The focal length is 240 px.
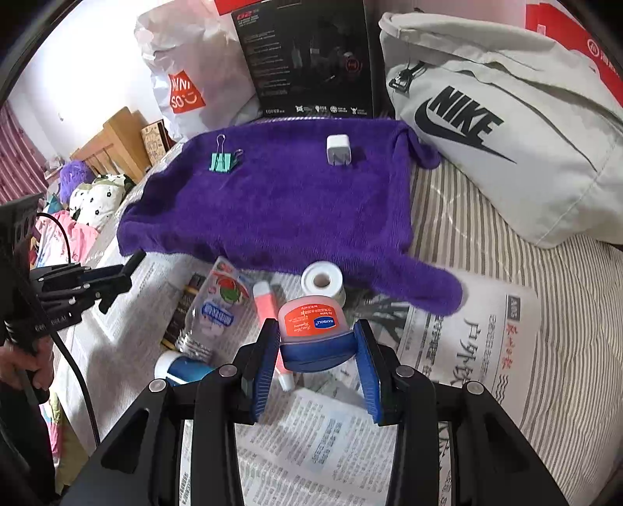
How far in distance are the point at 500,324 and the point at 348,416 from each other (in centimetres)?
13.1

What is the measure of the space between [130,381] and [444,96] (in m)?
0.44

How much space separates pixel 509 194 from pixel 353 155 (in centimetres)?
18.4

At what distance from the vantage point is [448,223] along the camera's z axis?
8.05 inches

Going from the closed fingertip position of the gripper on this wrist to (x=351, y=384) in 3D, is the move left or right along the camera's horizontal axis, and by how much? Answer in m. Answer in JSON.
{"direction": "right", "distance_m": 0.023}

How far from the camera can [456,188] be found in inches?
8.89

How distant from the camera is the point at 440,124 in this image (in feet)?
0.68

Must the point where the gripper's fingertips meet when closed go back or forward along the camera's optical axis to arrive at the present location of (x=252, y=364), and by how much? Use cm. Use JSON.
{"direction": "back", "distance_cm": 5.1}

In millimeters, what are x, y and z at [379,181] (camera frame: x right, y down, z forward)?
(67, -89, 236)

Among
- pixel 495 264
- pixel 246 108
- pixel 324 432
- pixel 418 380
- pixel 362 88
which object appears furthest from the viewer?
pixel 246 108

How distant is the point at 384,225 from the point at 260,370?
0.551 ft

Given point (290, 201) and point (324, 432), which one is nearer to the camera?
point (324, 432)

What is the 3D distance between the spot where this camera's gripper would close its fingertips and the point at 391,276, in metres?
0.06

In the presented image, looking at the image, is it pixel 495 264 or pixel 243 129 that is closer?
pixel 495 264

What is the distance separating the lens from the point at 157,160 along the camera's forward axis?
0.69 metres

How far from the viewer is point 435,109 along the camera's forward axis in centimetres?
20.5

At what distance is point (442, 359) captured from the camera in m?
0.14

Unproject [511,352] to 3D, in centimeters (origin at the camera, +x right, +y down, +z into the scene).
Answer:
(14.5, 6.6, 12.5)

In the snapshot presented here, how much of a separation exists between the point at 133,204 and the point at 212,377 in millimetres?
309

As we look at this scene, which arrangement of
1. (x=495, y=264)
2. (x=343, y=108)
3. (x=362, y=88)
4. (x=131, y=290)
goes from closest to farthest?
(x=495, y=264) → (x=131, y=290) → (x=362, y=88) → (x=343, y=108)

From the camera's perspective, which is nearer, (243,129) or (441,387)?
(441,387)

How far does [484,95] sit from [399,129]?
109mm

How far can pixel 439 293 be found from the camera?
0.15m

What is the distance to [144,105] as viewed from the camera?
1.804 ft

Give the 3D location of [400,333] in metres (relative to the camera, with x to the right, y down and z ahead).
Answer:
(0.060, 0.050, 0.159)

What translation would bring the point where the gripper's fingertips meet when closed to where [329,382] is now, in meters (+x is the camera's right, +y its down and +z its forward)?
(0.008, 0.045, 0.022)

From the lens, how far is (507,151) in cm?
14.5
